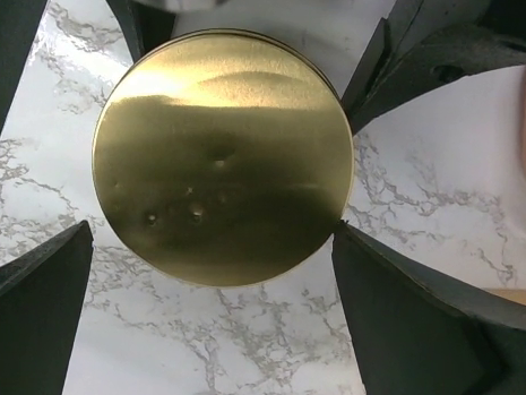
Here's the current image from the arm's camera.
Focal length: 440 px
Input: In this image, is the round gold lid less than 0.69 inches from the tips of the fingers?
Output: no
